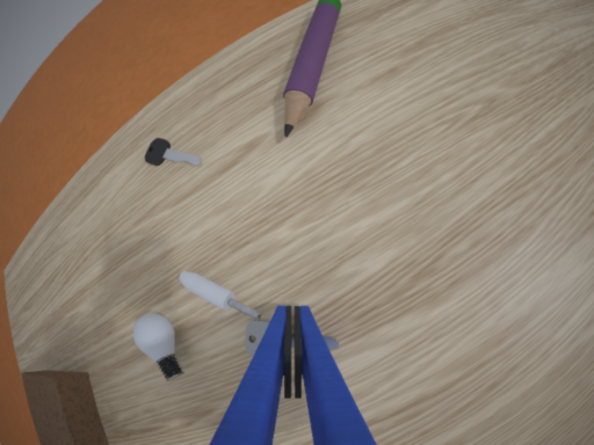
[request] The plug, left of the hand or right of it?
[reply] Left
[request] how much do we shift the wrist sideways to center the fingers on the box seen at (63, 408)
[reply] 16.0 centimeters left
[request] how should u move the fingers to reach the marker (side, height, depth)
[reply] 1.0 centimeters right; 13.5 centimeters up; 2.7 centimeters forward
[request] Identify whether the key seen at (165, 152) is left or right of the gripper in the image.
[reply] Left
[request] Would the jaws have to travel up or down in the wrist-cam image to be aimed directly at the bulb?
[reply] Down
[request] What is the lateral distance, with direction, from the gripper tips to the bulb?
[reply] 6.9 centimeters left
